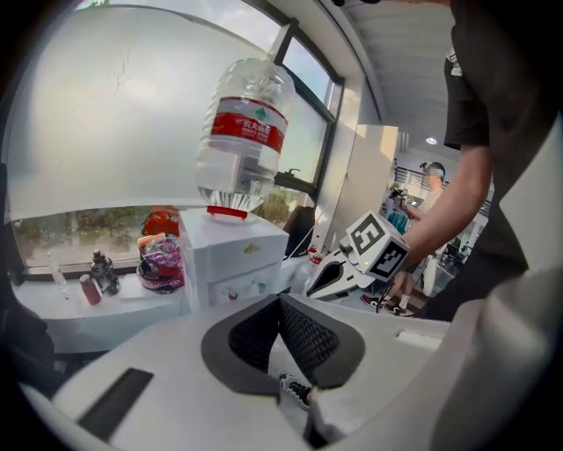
**Determine whether the surface at (348,149) is positioned farther from the camera than the surface at (222,144). Return a boolean.**
true

**The surface at (244,180) and the surface at (340,193): which one is nearer to the camera? Tell me briefly.**
The surface at (244,180) is closer to the camera.

**How far back from the lens is the surface at (319,159)? In metres, please. Tell me briefly.**
Somewhere near 1.39 m.

